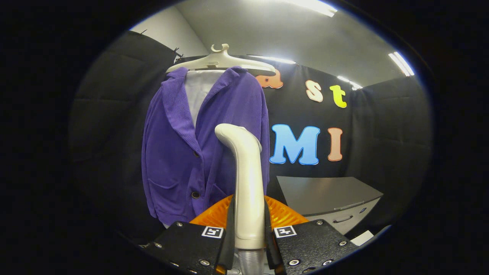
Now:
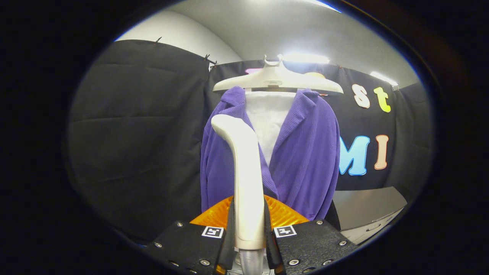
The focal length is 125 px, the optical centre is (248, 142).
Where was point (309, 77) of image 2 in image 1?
[245, 59]
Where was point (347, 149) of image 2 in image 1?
[296, 138]
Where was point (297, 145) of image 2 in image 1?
[219, 107]
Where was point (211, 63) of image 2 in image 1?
[177, 56]
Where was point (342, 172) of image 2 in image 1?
[292, 160]
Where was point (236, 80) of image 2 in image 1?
[185, 63]
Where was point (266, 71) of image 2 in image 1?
[211, 57]
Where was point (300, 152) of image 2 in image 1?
[222, 114]
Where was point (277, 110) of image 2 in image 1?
[209, 83]
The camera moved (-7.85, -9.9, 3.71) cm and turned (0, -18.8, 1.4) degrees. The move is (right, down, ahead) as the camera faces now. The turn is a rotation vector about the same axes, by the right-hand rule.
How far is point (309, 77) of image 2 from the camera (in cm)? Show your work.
In image 1: (245, 59)
Lens distortion: too large to triangulate
Depth by eye ~ 26.3 cm
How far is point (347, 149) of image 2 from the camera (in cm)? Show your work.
In image 1: (296, 138)
Lens distortion: too large to triangulate
Depth by eye ~ 64.0 cm
